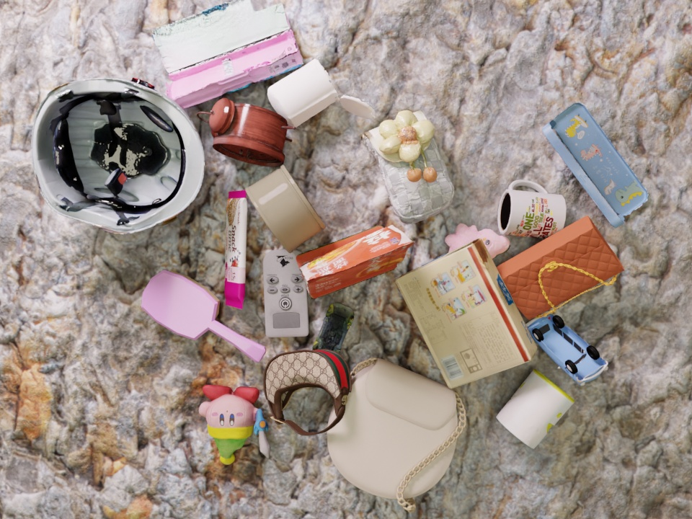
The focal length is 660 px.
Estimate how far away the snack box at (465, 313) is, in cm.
108.1
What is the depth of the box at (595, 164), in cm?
110.6
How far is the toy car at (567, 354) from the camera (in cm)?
108.0
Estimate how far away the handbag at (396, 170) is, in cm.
107.0
